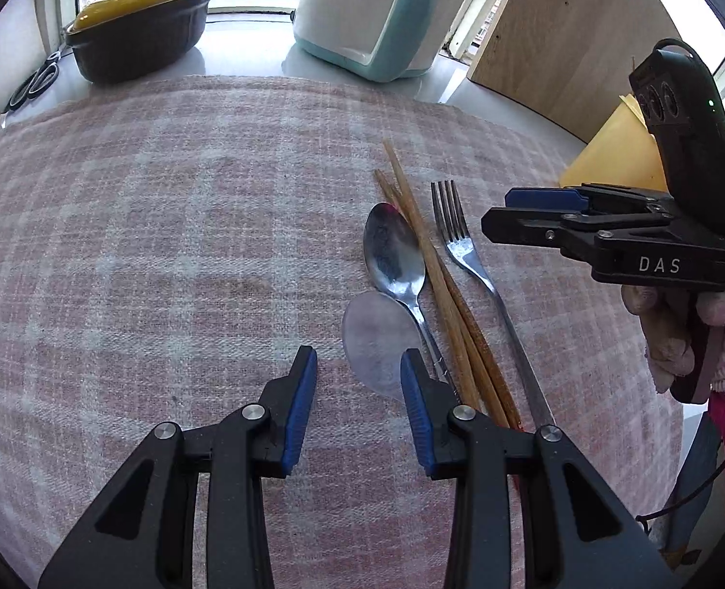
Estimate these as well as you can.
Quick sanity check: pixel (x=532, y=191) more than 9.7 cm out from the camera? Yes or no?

Yes

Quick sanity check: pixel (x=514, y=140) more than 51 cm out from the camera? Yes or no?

No

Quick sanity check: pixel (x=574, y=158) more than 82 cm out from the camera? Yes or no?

No

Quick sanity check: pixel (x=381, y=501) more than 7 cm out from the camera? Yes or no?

Yes

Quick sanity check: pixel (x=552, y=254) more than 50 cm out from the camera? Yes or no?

No

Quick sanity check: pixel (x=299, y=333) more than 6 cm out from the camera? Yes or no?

Yes

